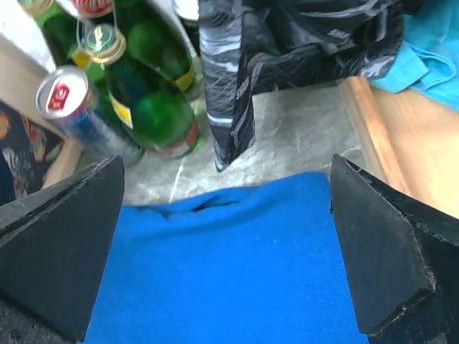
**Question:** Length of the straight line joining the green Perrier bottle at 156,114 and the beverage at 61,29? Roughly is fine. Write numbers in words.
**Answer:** eleven centimetres

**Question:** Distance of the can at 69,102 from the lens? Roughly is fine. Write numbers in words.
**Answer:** thirty-three centimetres

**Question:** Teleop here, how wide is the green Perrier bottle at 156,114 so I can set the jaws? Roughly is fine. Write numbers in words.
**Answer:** five centimetres

